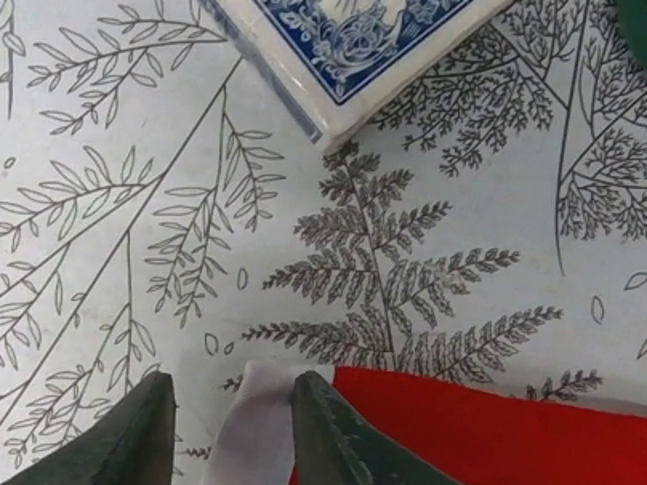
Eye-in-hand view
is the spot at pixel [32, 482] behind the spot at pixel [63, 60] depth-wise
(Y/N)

N.

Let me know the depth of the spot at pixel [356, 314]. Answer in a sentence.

The z-distance from the camera to the spot at pixel [356, 314] is 167 mm.

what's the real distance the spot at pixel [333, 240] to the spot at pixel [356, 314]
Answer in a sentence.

The straight-line distance between the spot at pixel [333, 240] and the spot at pixel [356, 314] is 18 mm.

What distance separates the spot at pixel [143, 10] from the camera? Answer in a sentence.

From the lens, the spot at pixel [143, 10] is about 159 mm away.

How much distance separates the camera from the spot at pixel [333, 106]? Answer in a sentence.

Judging by eye, the spot at pixel [333, 106] is 147 mm from the camera.

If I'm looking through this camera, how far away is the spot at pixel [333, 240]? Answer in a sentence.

Along the camera's viewing axis, the spot at pixel [333, 240] is 166 mm out.

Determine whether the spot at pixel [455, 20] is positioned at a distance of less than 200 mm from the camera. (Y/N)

Y.

